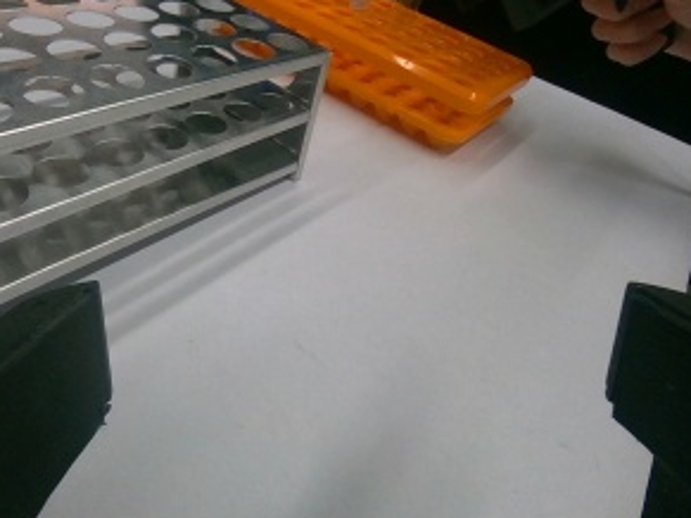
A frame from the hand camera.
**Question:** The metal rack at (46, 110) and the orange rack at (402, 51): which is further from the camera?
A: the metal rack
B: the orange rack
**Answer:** B

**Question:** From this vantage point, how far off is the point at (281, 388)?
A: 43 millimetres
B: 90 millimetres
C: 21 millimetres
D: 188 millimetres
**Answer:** D

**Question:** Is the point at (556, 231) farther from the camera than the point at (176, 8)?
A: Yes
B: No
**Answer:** A

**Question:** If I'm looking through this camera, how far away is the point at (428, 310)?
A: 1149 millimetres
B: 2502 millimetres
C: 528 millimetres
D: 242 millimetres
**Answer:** D

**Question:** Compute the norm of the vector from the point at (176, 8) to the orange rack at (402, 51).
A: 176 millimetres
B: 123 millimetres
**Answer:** A

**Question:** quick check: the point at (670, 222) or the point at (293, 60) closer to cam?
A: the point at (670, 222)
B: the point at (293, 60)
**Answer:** B

